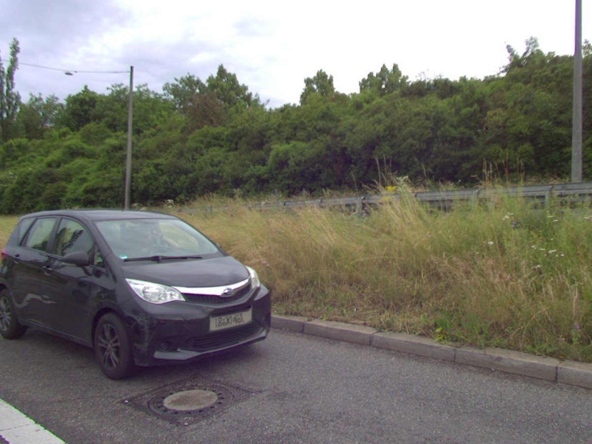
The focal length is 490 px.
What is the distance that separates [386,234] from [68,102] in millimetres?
72275

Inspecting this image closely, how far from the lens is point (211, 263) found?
563cm

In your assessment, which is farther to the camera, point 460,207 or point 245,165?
point 245,165

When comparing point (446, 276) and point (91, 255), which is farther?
point (446, 276)

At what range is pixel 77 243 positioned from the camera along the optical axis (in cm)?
517

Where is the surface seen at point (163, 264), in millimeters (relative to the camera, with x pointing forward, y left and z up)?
(5088, 1356, -415)

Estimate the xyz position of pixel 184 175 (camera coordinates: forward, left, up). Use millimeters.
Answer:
(35667, 8000, 3232)

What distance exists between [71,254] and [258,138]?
30.9 meters

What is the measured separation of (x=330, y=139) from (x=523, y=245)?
23638 mm

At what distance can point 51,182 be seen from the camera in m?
46.6

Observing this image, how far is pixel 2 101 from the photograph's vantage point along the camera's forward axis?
67.4 metres

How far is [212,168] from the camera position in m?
35.5

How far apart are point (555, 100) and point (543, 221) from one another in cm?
1683

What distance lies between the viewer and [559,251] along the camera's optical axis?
18.7 feet

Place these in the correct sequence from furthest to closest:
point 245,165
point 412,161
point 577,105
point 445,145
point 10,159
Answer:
point 10,159, point 245,165, point 412,161, point 445,145, point 577,105

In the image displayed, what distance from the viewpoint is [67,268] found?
5.07 metres

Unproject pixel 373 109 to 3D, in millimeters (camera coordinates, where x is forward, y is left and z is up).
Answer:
(31894, -5116, 7167)

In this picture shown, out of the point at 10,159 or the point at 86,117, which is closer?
the point at 10,159

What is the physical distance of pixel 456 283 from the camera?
6051 millimetres

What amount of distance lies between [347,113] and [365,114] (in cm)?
254

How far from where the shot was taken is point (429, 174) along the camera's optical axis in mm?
24903

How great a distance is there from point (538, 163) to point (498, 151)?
1803mm

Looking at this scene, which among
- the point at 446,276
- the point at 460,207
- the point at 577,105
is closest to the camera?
the point at 446,276
